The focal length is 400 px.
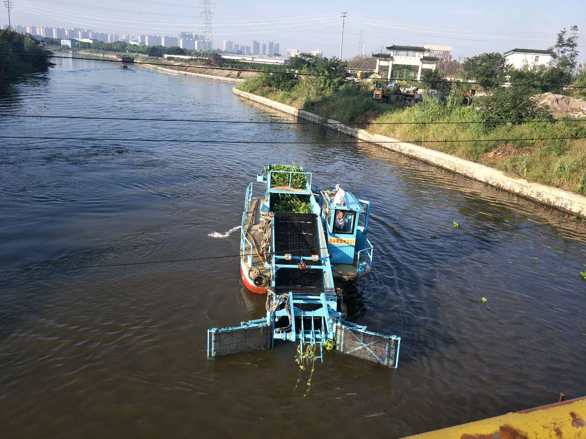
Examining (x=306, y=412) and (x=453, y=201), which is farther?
(x=453, y=201)

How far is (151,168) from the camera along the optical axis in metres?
25.2

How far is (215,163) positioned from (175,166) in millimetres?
2803

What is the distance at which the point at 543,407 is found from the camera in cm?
323

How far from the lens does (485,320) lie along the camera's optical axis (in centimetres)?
1195

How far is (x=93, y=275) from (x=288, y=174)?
787cm

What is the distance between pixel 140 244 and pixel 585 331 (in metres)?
14.7

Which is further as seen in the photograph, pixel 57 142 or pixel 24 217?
pixel 57 142

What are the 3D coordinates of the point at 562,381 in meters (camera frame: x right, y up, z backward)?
(6.46, -3.89, -9.62)

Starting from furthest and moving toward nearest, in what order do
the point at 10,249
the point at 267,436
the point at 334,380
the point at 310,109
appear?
the point at 310,109, the point at 10,249, the point at 334,380, the point at 267,436

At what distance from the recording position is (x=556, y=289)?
13.8 metres

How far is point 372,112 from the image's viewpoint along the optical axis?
4150cm

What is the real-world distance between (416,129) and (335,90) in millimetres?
19179

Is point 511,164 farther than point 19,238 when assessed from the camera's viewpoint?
Yes

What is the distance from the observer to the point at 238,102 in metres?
61.4

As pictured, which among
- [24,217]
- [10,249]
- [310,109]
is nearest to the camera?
[10,249]

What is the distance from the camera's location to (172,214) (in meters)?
18.1

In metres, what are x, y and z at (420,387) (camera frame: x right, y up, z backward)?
(2.91, -3.85, -9.20)

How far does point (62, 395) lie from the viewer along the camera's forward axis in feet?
27.3

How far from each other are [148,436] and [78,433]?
4.30 feet

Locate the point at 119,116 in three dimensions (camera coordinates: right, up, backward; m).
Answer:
(-17.24, 10.27, -39.94)

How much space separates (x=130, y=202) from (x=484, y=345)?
1588 cm

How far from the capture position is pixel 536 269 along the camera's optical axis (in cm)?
1520
